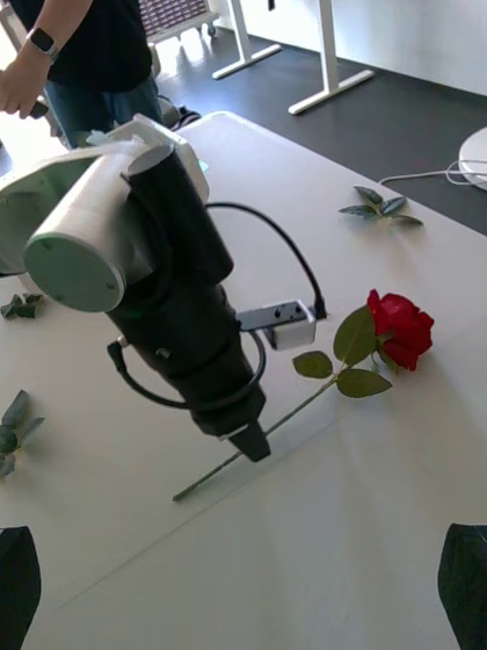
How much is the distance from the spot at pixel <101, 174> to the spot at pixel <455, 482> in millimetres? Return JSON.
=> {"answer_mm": 405}
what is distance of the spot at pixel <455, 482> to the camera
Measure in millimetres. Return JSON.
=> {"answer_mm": 432}
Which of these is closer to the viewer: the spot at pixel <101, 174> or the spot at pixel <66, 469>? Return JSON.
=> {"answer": "spot at pixel <101, 174>"}
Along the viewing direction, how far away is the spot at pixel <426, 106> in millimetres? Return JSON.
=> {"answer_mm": 2350}
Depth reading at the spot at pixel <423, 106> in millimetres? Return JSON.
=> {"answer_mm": 2357}
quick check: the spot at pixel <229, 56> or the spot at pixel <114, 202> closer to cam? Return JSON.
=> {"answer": "spot at pixel <114, 202>"}
